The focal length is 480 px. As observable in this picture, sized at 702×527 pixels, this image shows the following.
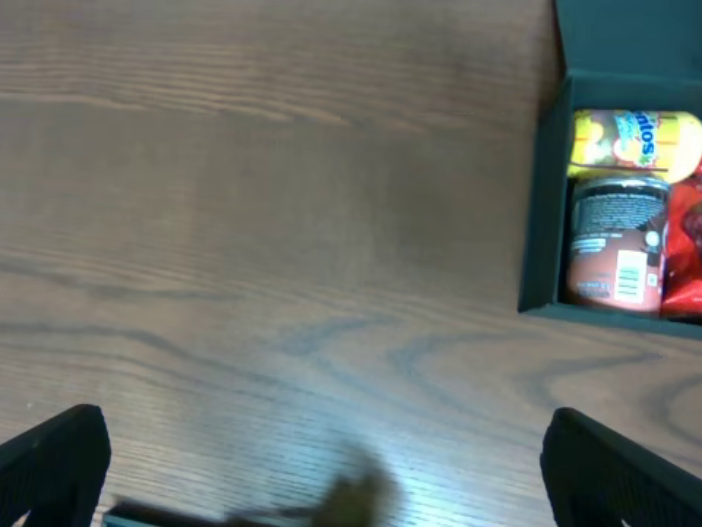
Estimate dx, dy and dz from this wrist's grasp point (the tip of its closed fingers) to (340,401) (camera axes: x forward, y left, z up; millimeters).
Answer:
(326, 3, -89)

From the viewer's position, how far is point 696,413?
397 millimetres

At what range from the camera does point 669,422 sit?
0.397 m

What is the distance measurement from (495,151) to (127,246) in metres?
0.368

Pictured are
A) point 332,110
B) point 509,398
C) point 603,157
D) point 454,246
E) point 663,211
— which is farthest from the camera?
point 332,110

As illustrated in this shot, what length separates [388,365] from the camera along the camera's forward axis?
42.3 centimetres

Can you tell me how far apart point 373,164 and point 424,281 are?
12.2 cm

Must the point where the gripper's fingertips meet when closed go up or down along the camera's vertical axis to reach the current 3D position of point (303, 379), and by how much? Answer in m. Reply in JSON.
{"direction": "down", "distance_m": 0.071}

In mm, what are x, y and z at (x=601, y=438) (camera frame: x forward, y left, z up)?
(80, -41, -29)

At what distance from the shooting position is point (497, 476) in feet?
1.312

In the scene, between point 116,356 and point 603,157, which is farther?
point 116,356

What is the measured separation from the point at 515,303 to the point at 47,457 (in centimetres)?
39.9

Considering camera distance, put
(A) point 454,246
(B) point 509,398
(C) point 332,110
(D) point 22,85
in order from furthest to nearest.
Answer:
1. (D) point 22,85
2. (C) point 332,110
3. (A) point 454,246
4. (B) point 509,398

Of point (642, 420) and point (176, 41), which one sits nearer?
point (642, 420)

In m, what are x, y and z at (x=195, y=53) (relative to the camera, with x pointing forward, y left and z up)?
(0.496, 0.167, 0.224)

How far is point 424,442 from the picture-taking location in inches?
16.11

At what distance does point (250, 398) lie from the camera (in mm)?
427

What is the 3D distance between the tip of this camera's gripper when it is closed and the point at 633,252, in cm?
33.4

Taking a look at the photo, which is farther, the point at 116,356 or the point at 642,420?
the point at 116,356

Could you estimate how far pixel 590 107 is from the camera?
0.419m

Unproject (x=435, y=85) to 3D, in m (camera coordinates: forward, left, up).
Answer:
(0.467, -0.081, 0.173)

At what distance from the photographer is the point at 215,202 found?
18.25 inches

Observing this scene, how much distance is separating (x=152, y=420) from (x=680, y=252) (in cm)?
47.4

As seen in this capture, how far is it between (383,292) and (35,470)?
0.373m

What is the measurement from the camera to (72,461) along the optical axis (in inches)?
3.19

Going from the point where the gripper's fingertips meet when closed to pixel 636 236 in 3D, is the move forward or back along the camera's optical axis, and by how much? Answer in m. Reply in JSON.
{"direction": "forward", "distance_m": 0.258}

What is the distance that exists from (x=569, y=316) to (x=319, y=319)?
0.681 ft
